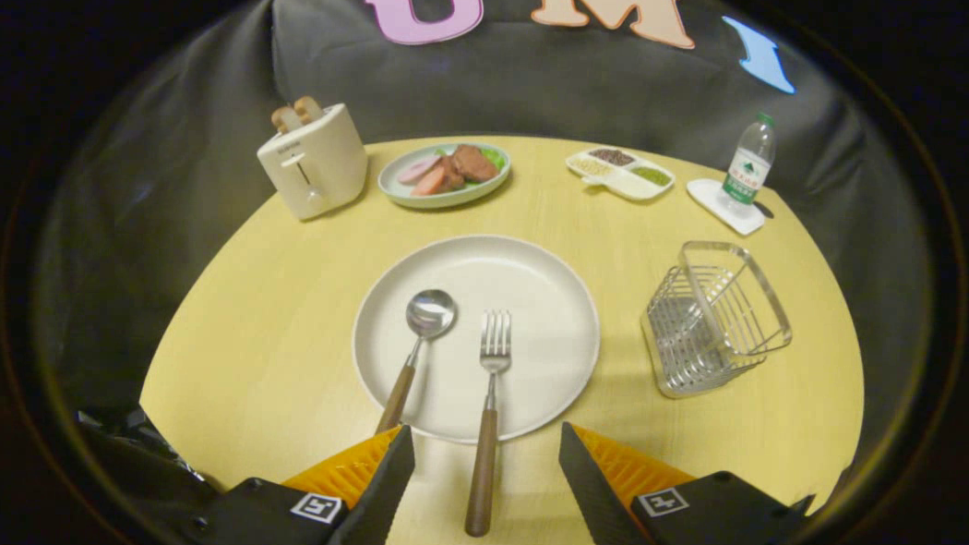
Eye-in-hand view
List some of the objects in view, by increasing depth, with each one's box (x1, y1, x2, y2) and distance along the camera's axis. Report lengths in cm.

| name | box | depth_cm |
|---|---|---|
| round white plate | [353, 236, 600, 444] | 25.4 |
| spoon with wooden handle | [376, 289, 456, 433] | 26.6 |
| white toaster | [257, 98, 368, 220] | 32.1 |
| white coaster | [687, 178, 765, 236] | 37.8 |
| oval food dish | [566, 147, 676, 200] | 39.8 |
| brown meat piece | [452, 145, 498, 182] | 40.9 |
| round white plate | [377, 141, 511, 209] | 41.5 |

